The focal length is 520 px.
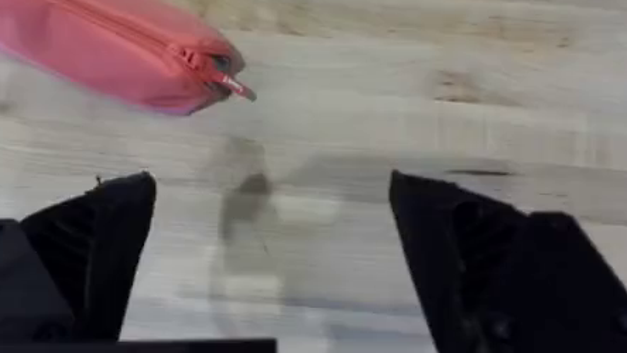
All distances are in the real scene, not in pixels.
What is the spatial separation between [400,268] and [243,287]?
0.425ft

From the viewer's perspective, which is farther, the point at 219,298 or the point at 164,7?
the point at 219,298

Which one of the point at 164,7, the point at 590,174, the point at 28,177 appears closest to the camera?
the point at 164,7

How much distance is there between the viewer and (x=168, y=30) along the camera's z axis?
34.8 cm

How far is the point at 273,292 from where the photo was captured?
42.7 centimetres

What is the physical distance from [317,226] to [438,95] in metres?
0.151

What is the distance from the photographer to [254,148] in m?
0.429

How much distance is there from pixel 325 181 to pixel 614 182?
0.791ft

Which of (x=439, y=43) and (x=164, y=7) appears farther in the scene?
(x=439, y=43)

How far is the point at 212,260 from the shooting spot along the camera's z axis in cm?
42.4

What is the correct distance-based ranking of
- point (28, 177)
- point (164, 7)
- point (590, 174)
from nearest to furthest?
point (164, 7)
point (28, 177)
point (590, 174)

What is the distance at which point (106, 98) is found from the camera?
420mm

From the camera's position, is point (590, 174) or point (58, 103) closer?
point (58, 103)

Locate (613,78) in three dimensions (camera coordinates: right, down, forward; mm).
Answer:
(253, -84, 457)

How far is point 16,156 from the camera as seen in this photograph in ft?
1.354

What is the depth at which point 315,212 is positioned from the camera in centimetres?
43.2

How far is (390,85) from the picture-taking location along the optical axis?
0.441 m

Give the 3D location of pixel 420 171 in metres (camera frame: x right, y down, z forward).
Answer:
(0.088, -0.005, 0.439)

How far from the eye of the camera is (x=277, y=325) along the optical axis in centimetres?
42.6

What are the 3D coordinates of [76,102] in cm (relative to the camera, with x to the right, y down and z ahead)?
(-20.0, -6.2, 41.8)

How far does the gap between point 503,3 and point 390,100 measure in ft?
0.426

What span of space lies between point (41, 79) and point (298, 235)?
0.833 ft

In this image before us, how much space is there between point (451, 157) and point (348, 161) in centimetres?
8.6
